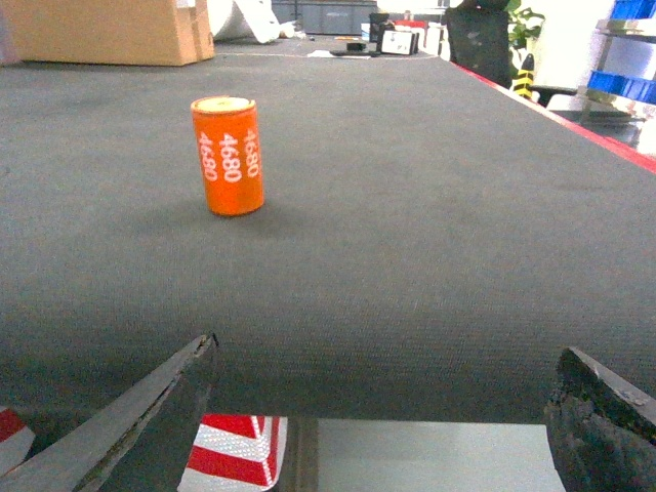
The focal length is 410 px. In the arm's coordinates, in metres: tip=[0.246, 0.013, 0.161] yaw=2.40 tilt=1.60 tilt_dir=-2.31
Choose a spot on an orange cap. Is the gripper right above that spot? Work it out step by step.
Orange cap: pixel (228, 155)
Going straight down, the gripper lands: below the image
Error right in the image ≈ -0.092 m
Error up in the image ≈ 0.222 m
Image right, in the arm's axes = (cos(yaw), sin(yaw)) = (cos(2.40), sin(2.40)) = (-0.737, 0.675)
Image up, in the arm's axes = (-sin(yaw), cos(yaw)) = (-0.675, -0.737)
Move = error right × image right + error up × image up = -0.092 × (-0.737, 0.675) + 0.222 × (-0.675, -0.737) = (-0.082, -0.226) m
Target = tip + move = (0.246, 0.013) + (-0.082, -0.226) = (0.164, -0.213) m
Length of the move = √((-0.082)² + (-0.226)²) = 0.240 m
Lined up (within 0.02 m)? 0.240 ≥ 0.02, so no
